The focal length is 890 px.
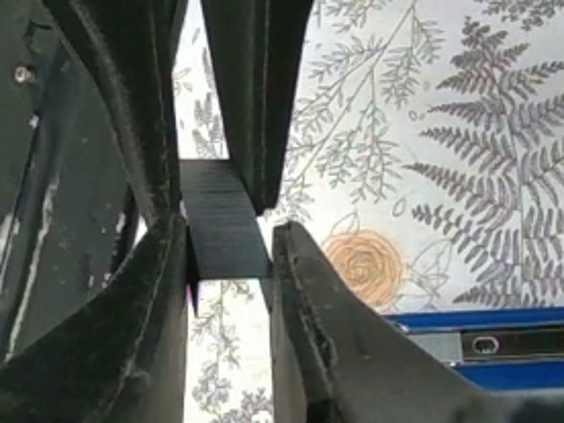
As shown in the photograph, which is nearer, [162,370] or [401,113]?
[162,370]

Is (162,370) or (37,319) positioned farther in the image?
(37,319)

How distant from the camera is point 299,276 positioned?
0.114 meters

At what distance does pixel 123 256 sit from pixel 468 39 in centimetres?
20.3

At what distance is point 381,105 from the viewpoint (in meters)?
0.436

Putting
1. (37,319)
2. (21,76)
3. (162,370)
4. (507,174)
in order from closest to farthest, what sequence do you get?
(162,370), (507,174), (37,319), (21,76)

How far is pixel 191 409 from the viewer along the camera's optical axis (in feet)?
1.375

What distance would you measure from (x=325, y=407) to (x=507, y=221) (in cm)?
34.9

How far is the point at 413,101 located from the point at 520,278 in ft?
0.322

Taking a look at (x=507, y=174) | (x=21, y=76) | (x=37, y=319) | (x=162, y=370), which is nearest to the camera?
(x=162, y=370)

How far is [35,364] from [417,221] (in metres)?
0.345

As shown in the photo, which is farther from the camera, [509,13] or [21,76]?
[21,76]

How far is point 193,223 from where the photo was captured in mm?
149

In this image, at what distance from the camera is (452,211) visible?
41.6 cm

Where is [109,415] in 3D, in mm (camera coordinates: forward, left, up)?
(69, 13, -16)

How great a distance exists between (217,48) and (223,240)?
0.115 ft

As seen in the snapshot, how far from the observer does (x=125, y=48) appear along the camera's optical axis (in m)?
0.126

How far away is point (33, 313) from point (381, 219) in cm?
18.0

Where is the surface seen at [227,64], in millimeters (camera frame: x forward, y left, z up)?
(152, 10, 26)

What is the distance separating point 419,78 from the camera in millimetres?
435

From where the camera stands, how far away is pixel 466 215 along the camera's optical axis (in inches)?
16.32

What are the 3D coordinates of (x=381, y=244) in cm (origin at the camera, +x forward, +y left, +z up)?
(42.0, -4.6, -1.5)

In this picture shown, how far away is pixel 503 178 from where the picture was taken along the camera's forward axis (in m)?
0.415
